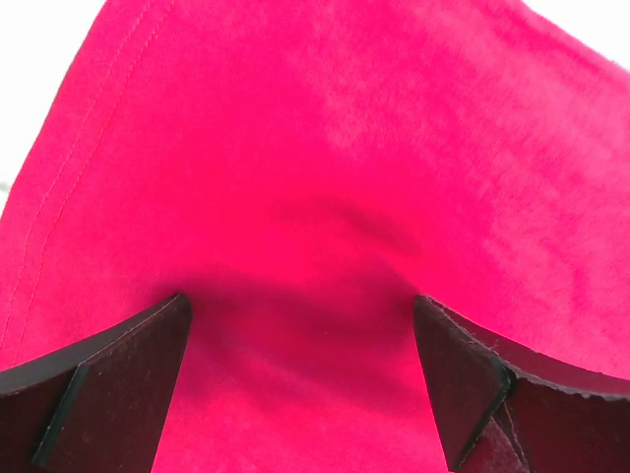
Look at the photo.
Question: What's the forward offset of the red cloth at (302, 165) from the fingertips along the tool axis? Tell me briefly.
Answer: 0.030 meters.

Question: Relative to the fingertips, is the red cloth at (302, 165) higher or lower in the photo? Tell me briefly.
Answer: In the photo, the red cloth at (302, 165) appears higher than the fingertips.

